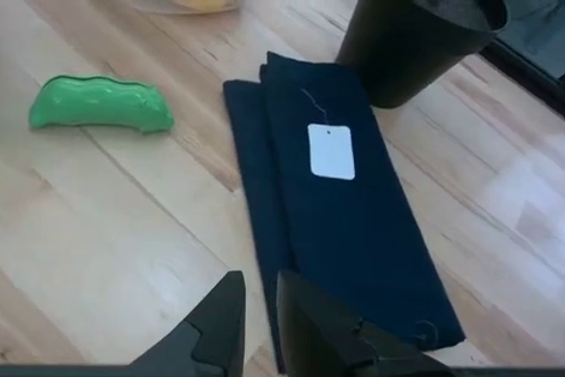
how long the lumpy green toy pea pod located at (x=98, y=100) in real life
8.6 cm.
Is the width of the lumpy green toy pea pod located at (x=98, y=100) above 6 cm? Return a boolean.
False
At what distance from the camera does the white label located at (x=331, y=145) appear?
31.0 cm.
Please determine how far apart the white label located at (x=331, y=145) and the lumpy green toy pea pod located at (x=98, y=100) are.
17.7 cm.
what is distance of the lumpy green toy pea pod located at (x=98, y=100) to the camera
25.2 cm.
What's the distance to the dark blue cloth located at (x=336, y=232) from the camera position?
27.2 cm.
